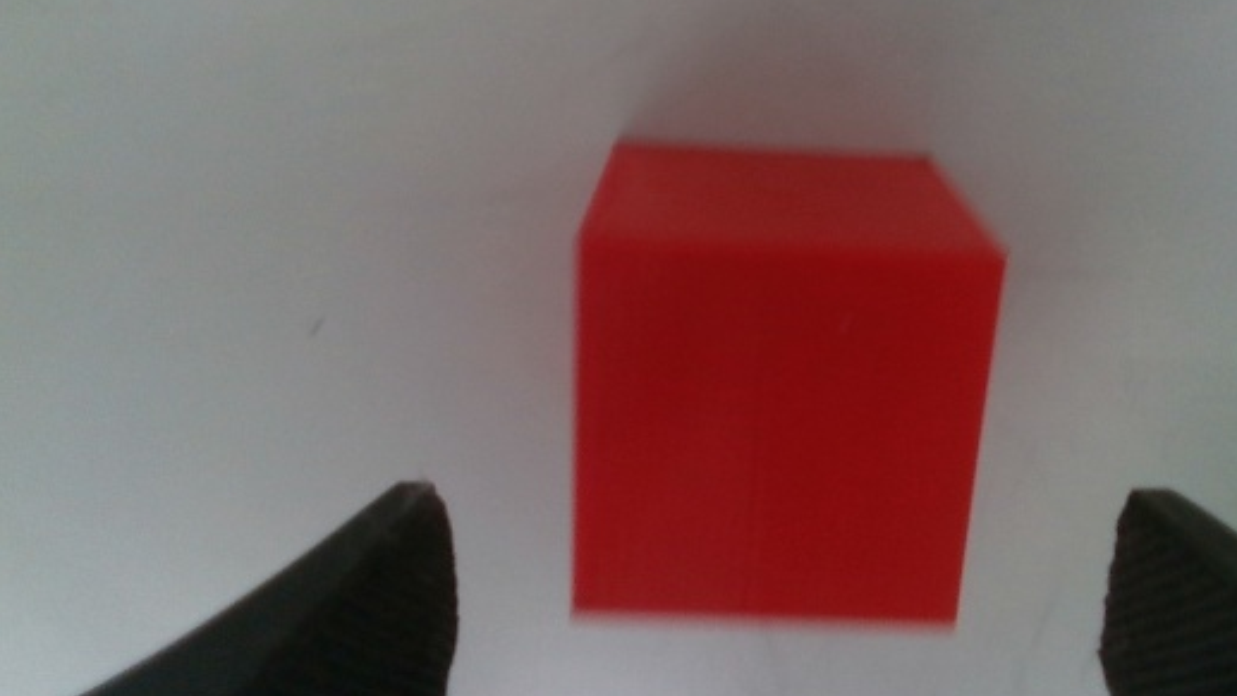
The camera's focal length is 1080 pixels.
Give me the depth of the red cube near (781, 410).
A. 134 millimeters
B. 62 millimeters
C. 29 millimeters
A.

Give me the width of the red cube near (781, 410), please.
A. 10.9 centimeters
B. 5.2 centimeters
B.

